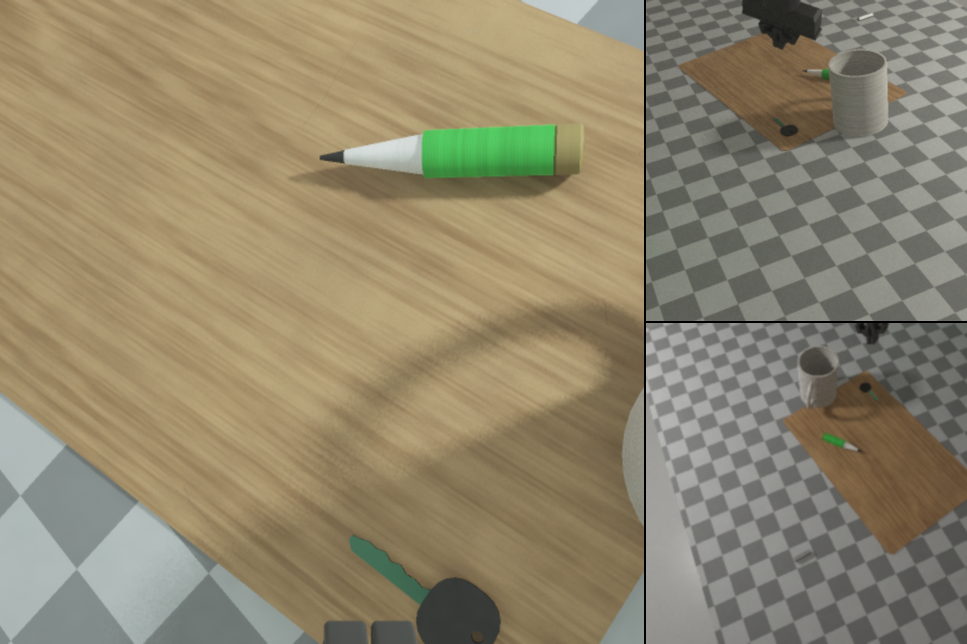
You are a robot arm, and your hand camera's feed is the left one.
(1) Does the camera see the spot at [80, 61] from a shorter distance than the marker at [476, 152]? Reply YES or NO.
Solution: NO.
(2) Does the camera see the spot at [35, 197] from a shorter distance than the key at [440, 603]? Reply YES or NO.
Solution: NO.
(3) How far does the camera sit from the spot at [304, 544]?
Solution: 30.1 cm.
(4) what is distance of the spot at [532, 220] to the camera
Solution: 30.0 cm.
(5) Along the viewing direction, how far away is the spot at [460, 344]?
Solution: 29.8 cm.
